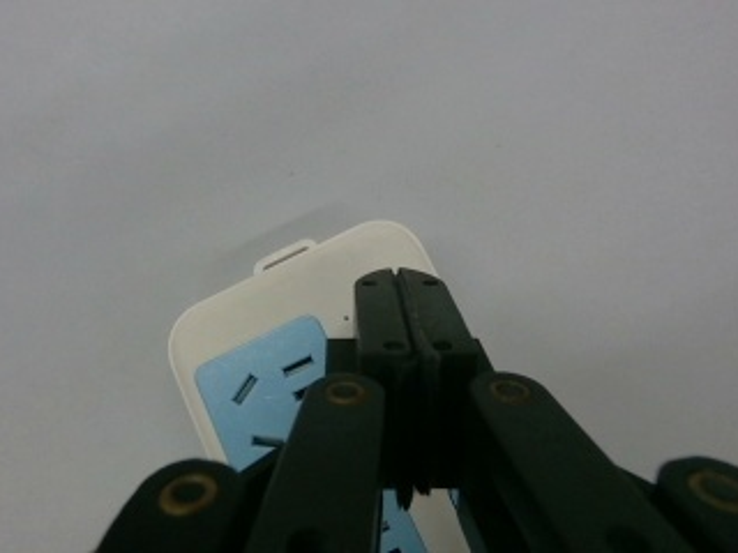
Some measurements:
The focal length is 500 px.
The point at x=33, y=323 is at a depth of 0.16 m.
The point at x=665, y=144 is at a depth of 0.16 m.
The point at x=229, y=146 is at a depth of 0.16 m.
